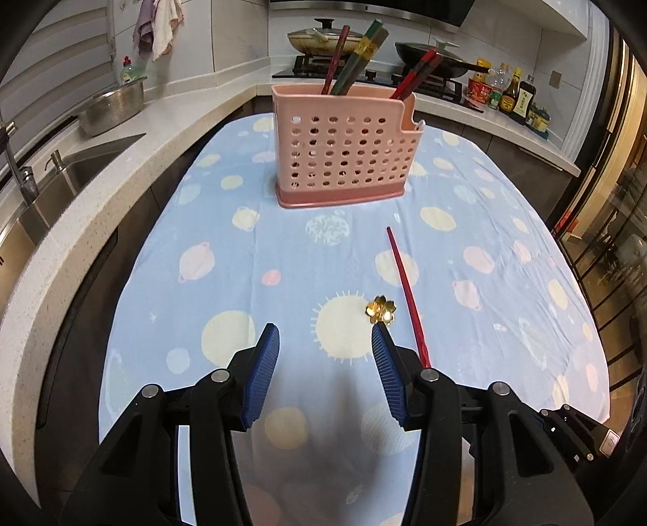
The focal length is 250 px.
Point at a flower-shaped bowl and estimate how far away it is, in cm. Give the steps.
Pixel: (381, 310)
Opposite edges: (365, 308), (395, 311)
Size in pixels = √((395 - 365)² + (311 - 308)²) = 30 px
Physical size ≈ 2.8 cm
Distance from the camera = focal length · physical size / size in pixels = 250 · 2.8 / 30 = 23.3 cm
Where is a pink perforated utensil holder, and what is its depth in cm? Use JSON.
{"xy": [344, 154], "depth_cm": 26.5}
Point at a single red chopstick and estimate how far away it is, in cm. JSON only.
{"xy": [407, 293], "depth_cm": 23.7}
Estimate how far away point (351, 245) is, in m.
0.273
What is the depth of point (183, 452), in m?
0.128
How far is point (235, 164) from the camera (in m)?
0.366
